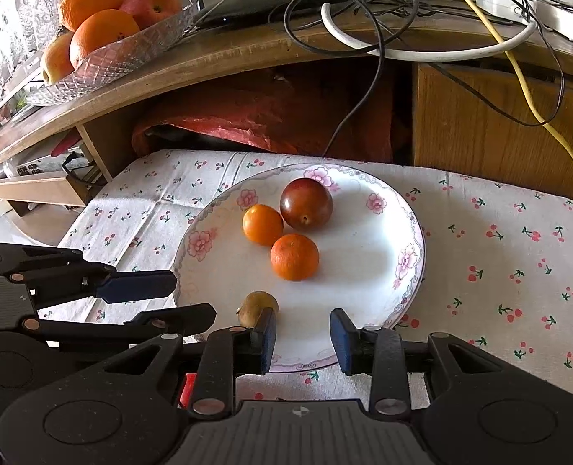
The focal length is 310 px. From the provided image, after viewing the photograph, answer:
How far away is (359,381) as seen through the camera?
0.17 metres

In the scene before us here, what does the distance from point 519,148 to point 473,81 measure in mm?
78

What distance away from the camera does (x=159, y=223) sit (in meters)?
0.31

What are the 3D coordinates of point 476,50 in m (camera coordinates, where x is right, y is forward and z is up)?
(0.130, 0.158, 0.128)

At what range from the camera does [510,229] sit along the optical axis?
0.676ft

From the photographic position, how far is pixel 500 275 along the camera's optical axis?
0.621 ft

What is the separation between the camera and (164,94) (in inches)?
16.24

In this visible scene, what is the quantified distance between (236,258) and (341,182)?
0.11 metres

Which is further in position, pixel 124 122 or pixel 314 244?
pixel 124 122

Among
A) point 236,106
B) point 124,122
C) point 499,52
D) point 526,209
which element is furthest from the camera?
point 124,122

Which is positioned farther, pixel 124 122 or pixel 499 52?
pixel 124 122

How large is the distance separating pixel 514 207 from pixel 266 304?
220 mm

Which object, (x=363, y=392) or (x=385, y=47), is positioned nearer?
(x=363, y=392)

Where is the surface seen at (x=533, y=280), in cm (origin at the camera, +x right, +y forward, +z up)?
(18.4, 17.6, -3.5)

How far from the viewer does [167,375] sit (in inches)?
2.84

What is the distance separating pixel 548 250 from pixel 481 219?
0.216 feet

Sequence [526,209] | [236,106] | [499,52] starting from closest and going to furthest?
[499,52] < [526,209] < [236,106]

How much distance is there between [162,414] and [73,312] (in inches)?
11.16

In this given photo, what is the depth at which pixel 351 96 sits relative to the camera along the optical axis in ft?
1.28

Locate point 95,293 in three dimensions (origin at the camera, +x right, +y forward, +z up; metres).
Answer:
(-0.109, 0.150, -0.034)

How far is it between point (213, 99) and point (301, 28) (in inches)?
7.13

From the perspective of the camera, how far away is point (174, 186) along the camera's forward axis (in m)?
0.35

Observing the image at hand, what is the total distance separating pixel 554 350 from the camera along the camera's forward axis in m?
0.14
